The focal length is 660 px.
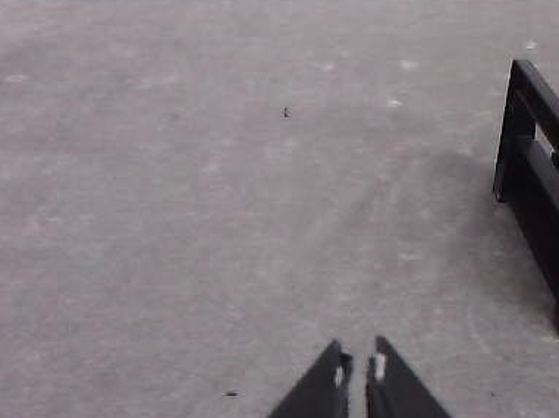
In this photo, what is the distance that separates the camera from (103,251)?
13.52 inches

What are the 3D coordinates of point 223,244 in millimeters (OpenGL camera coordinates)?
(-28, -18, -342)

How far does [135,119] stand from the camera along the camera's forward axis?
1.530ft

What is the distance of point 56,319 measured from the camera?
30.4cm

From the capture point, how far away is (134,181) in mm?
398

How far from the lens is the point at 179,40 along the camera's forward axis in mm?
594

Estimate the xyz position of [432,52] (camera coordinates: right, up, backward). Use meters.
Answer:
(0.128, 0.132, -0.549)

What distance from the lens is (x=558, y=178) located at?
298mm

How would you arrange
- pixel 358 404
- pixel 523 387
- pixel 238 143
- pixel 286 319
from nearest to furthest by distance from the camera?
pixel 358 404, pixel 523 387, pixel 286 319, pixel 238 143

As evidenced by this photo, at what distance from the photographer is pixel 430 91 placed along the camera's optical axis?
483mm

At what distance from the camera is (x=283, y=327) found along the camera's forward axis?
11.40 inches

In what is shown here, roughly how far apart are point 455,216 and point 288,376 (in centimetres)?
13.8

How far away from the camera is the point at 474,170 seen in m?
0.387

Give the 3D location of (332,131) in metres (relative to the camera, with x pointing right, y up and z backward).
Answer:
(0.035, 0.051, -0.438)

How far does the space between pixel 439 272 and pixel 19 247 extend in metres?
0.208

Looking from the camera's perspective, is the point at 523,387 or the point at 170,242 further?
the point at 170,242

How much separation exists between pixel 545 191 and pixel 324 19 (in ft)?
1.251

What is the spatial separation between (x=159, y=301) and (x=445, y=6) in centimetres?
47.1

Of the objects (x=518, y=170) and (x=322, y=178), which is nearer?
(x=518, y=170)

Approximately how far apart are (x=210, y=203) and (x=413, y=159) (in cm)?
12.6

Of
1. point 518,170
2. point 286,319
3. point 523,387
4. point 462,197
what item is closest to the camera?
point 523,387

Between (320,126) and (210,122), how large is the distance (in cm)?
7.4

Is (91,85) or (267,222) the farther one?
(91,85)
